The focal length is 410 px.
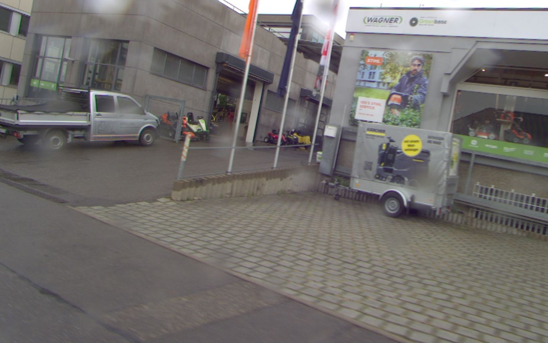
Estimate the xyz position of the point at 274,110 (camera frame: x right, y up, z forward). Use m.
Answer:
(0.10, 4.12, 28.97)

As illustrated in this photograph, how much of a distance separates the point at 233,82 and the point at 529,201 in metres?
29.9

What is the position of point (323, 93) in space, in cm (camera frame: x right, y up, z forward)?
(165, 247, 1330)

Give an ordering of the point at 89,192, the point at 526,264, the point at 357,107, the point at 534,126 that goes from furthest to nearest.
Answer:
1. the point at 534,126
2. the point at 357,107
3. the point at 89,192
4. the point at 526,264

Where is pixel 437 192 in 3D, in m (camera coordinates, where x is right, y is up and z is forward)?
(4.21, -0.53, 10.14)

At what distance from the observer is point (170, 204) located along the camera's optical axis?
8804 mm

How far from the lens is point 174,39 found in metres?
20.8

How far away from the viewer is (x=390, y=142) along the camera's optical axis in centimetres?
1090

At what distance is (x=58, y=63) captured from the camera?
26419 millimetres

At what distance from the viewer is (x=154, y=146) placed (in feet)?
55.4

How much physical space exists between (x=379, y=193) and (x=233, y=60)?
1478cm

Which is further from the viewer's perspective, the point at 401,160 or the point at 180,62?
the point at 180,62

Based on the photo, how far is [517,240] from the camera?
9.71 meters

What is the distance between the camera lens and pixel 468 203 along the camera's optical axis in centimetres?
1156

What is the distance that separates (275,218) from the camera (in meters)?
8.42

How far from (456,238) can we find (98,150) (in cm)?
1183

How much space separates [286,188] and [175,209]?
186 inches

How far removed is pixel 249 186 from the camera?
36.1 ft

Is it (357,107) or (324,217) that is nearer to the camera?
(324,217)

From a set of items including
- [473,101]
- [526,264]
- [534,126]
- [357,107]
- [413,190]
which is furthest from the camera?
[534,126]

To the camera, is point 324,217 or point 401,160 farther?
point 401,160

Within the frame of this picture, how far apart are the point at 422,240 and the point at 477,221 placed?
4083mm

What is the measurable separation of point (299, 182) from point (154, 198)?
5273 millimetres
